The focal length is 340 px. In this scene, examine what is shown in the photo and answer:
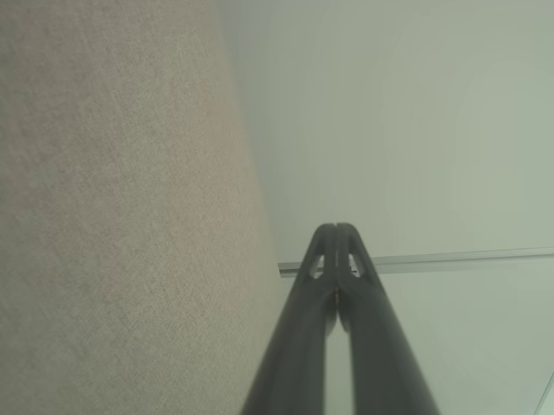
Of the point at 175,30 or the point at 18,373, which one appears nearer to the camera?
the point at 18,373

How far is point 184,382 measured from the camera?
0.27 metres

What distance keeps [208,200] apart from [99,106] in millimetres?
137

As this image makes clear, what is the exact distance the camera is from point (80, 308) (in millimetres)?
193

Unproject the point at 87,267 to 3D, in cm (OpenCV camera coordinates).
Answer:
(-9.8, 3.2, 19.7)

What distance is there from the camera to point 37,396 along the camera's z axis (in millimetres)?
169

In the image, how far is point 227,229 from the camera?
0.37 meters

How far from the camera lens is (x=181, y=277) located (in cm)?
27.7

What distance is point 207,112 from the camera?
34.7 centimetres

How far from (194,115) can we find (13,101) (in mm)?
162

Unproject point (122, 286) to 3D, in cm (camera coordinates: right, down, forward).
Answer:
(-9.0, 4.7, 21.9)

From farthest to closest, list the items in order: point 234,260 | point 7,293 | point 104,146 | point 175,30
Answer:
point 234,260
point 175,30
point 104,146
point 7,293

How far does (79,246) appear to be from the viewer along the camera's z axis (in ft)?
0.63

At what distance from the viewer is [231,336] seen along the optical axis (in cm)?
35.6

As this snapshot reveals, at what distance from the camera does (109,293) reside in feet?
0.69

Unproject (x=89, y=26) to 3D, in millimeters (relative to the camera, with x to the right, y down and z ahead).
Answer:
(-103, -101, 205)

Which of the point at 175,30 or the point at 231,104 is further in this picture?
the point at 231,104

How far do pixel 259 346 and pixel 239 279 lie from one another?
3.96 inches

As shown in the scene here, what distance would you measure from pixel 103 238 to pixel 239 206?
20.8 centimetres

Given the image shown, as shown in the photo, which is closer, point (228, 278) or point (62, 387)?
point (62, 387)

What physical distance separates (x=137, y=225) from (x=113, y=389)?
0.10 meters

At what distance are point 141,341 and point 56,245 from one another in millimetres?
87

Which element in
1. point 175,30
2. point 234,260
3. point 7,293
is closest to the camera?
point 7,293
